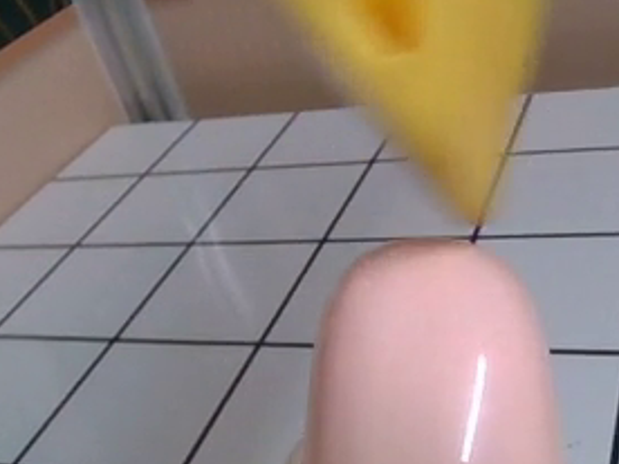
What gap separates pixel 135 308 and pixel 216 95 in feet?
1.138

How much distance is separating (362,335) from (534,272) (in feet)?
1.408

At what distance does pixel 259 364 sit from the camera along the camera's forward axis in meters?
0.482

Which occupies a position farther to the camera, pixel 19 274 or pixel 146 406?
pixel 19 274

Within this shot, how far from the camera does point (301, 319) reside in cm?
50.6

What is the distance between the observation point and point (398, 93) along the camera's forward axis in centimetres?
7.1

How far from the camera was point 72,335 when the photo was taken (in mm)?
561

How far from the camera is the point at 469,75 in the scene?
0.072 metres

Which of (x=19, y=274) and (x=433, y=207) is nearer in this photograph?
(x=433, y=207)

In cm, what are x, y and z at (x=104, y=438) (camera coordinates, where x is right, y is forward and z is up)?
(-10.5, 46.7, -10.7)

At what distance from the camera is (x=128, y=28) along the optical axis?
0.839 metres

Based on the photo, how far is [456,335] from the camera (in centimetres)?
6.6

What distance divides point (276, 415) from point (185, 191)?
28.7 cm

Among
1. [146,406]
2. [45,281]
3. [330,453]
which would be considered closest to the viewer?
[330,453]

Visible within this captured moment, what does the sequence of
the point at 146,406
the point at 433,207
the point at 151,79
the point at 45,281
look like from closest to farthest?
the point at 146,406 < the point at 433,207 < the point at 45,281 < the point at 151,79

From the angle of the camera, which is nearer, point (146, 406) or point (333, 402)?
point (333, 402)

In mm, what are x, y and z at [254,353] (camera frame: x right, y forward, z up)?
(-29, 492, -67)

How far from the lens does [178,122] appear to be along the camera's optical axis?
88.6 centimetres

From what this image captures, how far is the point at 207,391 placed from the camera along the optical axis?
0.474 meters

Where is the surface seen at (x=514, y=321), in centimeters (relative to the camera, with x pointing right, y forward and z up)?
(1.6, 6.8, -0.7)

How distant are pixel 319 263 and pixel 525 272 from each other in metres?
0.131

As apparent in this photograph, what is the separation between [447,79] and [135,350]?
18.78 inches
